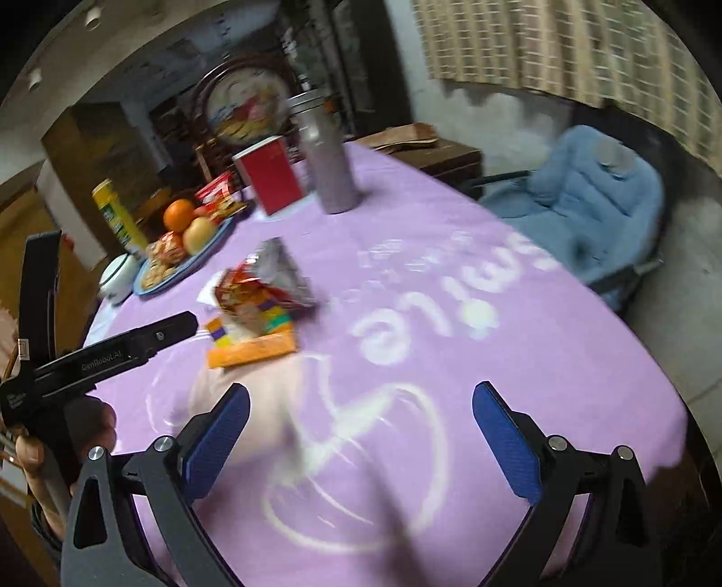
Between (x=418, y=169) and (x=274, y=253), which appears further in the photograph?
(x=418, y=169)

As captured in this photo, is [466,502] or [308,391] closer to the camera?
[466,502]

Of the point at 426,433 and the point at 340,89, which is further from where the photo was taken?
the point at 340,89

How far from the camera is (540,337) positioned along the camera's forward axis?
20.8cm

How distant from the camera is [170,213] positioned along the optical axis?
45.4 centimetres

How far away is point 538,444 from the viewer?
0.215 ft

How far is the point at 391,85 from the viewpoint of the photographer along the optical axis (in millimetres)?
1307

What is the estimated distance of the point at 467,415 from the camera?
0.626ft

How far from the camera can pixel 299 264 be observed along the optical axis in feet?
1.24

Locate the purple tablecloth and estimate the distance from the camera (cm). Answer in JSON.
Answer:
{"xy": [519, 384], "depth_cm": 19.1}

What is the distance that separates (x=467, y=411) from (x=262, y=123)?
2.154 ft

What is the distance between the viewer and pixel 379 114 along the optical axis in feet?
4.72

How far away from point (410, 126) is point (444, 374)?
1462 mm

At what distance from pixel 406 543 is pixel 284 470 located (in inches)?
4.54

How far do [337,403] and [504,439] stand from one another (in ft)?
0.55

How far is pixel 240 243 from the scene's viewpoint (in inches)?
19.07

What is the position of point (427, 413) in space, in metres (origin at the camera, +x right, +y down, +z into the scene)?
(0.051, 0.082, 0.202)

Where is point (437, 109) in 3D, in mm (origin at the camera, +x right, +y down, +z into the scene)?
(422, -1116, 1236)
